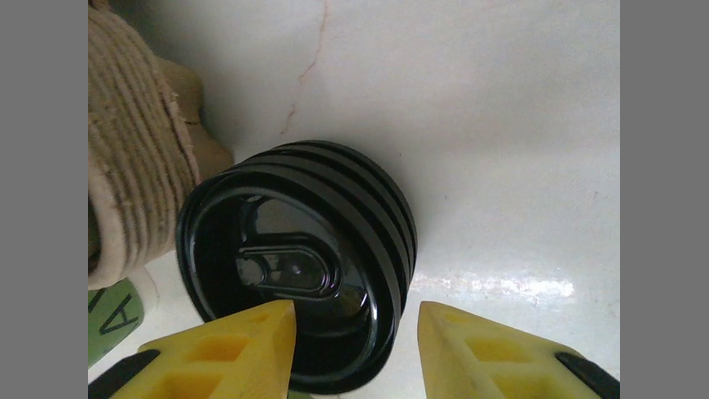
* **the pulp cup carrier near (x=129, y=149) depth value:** 111 mm
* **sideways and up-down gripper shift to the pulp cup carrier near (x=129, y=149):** 78 mm left; 38 mm up
